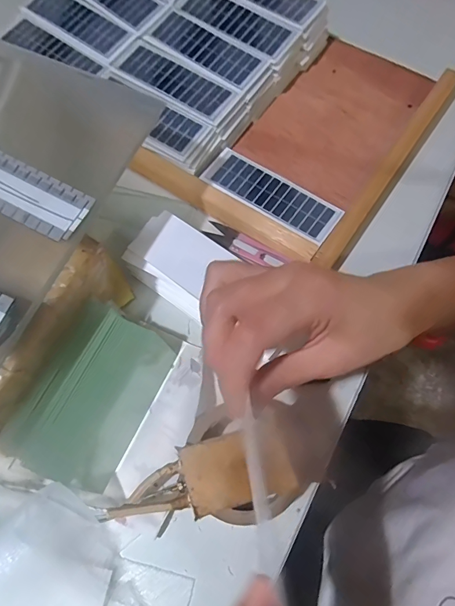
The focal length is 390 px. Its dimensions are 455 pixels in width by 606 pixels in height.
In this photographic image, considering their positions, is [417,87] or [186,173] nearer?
[186,173]

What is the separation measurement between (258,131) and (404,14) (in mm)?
354

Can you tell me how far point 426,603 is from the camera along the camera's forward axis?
23.4 cm

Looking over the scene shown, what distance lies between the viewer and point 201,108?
0.437 m

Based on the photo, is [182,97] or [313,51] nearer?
[182,97]

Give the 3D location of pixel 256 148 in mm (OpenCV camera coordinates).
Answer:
(32, -167, 462)

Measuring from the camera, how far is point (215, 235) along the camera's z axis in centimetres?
41.2

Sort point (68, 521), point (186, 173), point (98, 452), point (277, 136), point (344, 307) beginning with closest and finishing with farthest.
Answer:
1. point (344, 307)
2. point (68, 521)
3. point (98, 452)
4. point (186, 173)
5. point (277, 136)

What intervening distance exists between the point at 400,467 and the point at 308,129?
1.297 ft

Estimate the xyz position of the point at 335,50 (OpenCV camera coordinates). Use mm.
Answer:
(131, -301, 525)

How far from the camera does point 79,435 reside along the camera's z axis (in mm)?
308

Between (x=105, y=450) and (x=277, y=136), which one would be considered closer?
(x=105, y=450)

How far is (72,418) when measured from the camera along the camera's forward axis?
31.2cm

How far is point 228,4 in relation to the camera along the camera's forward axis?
48.6 centimetres

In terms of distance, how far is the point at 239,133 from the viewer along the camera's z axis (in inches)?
18.49

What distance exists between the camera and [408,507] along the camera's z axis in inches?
12.24

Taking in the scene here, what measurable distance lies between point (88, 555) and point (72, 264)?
22.5 cm

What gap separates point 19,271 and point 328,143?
1.147ft

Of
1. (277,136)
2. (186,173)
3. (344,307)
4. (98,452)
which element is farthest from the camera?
(277,136)

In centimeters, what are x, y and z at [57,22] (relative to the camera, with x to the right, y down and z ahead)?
(-19.2, -30.9, 48.2)

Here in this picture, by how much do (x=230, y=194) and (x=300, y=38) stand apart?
20.9 centimetres

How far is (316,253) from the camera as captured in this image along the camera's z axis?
380 mm

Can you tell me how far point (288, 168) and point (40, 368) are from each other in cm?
32.8
